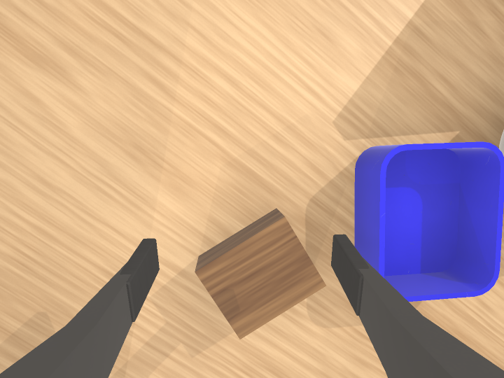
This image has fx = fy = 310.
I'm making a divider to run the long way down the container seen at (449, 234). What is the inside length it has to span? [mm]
85 millimetres
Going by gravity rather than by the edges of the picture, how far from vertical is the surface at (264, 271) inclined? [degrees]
90 degrees
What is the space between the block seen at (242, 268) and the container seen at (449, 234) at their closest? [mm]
29 millimetres
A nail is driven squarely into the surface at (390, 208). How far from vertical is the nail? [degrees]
0 degrees
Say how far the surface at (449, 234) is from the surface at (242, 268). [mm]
145 millimetres
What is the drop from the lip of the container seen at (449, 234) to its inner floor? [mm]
30 millimetres
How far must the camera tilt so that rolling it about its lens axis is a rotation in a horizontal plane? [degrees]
8 degrees
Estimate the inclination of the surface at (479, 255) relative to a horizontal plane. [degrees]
90 degrees
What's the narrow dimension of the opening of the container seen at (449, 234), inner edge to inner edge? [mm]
68 millimetres
